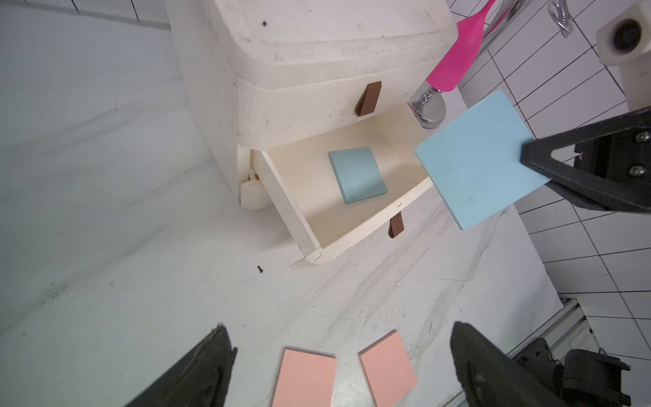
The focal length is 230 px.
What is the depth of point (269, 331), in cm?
31.1
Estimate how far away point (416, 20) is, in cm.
24.7
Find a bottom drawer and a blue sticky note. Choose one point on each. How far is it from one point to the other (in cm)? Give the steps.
Bottom drawer: at (297, 171), depth ~ 30.4 cm
Blue sticky note: at (469, 156), depth ~ 17.2 cm
Offset across the image ~ 15.2 cm
Depth offset = 30.4 - 17.2 = 13.2 cm
Distance = sqrt(offset across the image**2 + depth offset**2) = sqrt(15.2**2 + 13.2**2) = 20.1 cm
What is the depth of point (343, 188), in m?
0.322
